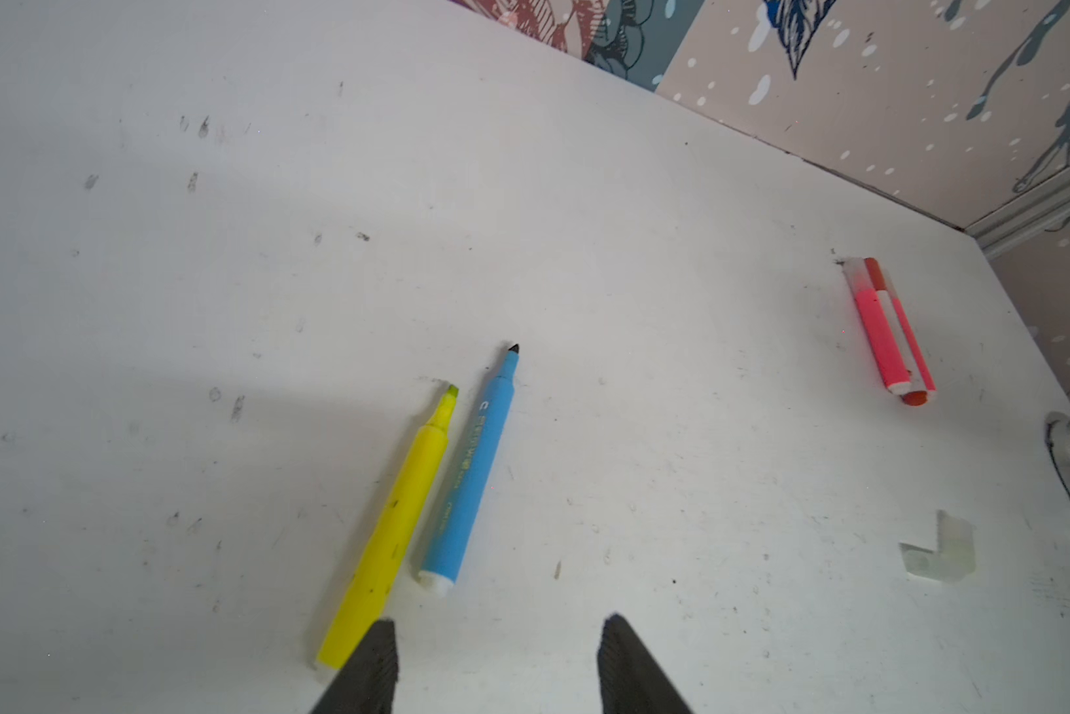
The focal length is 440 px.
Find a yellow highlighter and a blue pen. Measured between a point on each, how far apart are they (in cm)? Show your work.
Yellow highlighter: at (401, 511), depth ≈ 18.3 cm
Blue pen: at (440, 568), depth ≈ 17.9 cm
Difference across the image ≈ 2.7 cm
Depth difference = 18.3 - 17.9 = 0.4 cm
Straight-line distance = sqrt(difference across the image^2 + depth difference^2) = sqrt(2.7^2 + 0.4^2) = 2.7 cm
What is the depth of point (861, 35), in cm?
44.5
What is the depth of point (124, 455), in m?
0.167
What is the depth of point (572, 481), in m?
0.232
